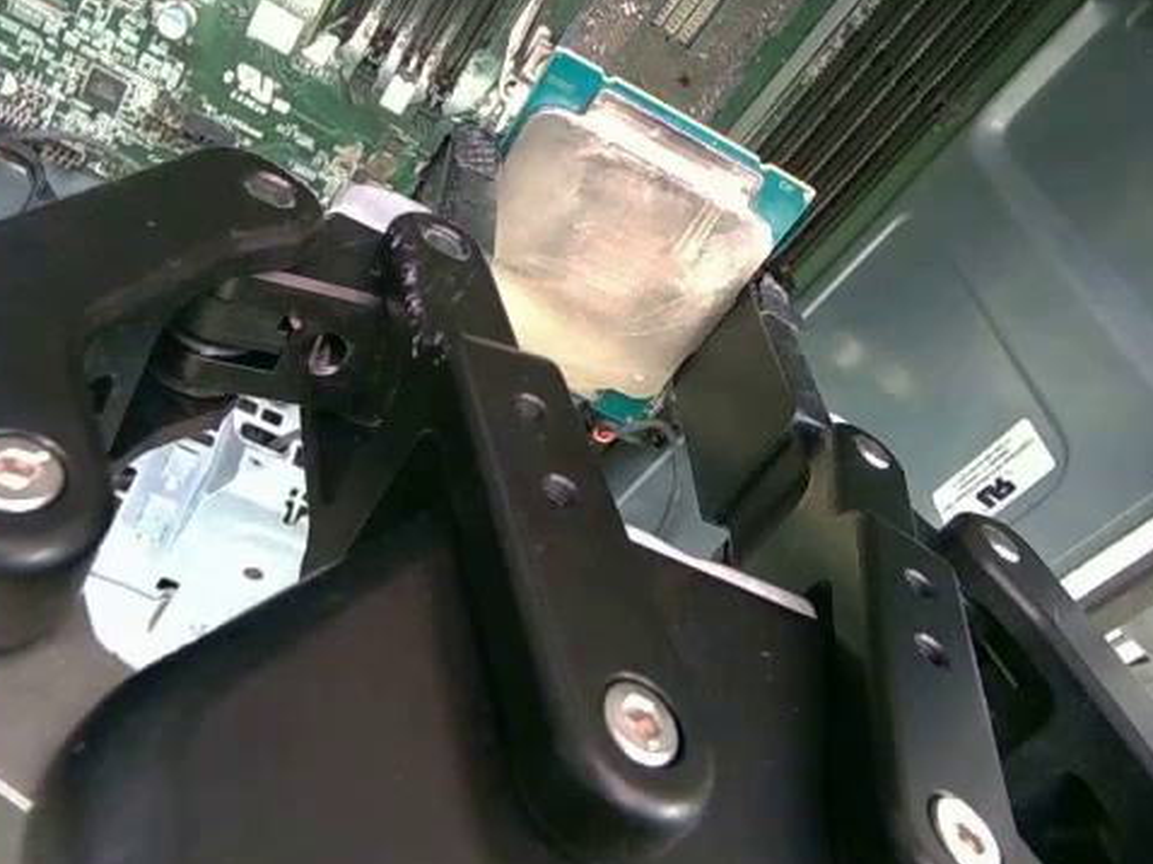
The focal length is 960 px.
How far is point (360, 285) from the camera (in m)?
0.111
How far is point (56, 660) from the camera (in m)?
0.061
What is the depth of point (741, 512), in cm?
12.6
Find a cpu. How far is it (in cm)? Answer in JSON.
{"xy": [618, 230], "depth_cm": 14.1}
